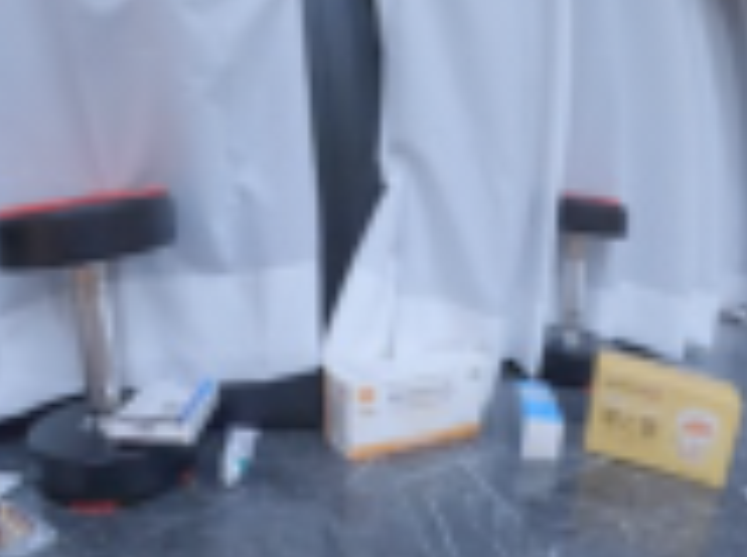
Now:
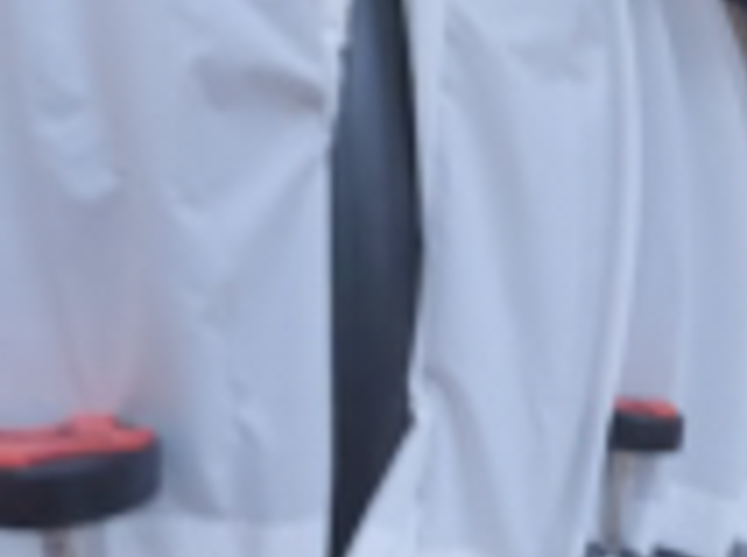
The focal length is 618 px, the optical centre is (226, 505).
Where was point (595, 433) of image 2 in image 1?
[545, 215]
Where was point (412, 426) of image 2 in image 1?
[385, 190]
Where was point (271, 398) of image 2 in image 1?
[264, 163]
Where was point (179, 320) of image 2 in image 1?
[186, 98]
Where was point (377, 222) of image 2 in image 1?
[343, 29]
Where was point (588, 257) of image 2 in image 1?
[526, 61]
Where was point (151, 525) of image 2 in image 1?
[163, 285]
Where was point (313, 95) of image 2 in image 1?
out of view
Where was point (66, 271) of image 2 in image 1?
[84, 70]
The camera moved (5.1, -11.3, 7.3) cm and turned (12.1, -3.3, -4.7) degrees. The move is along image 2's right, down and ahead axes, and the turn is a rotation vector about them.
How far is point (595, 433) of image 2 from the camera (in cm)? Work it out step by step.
Match in image 1: (545, 215)
Lens distortion: too large to triangulate
Estimated depth ≈ 58.6 cm
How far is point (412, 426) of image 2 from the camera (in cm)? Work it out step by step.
Match in image 1: (385, 190)
Lens distortion: too large to triangulate
Estimated depth ≈ 52.1 cm
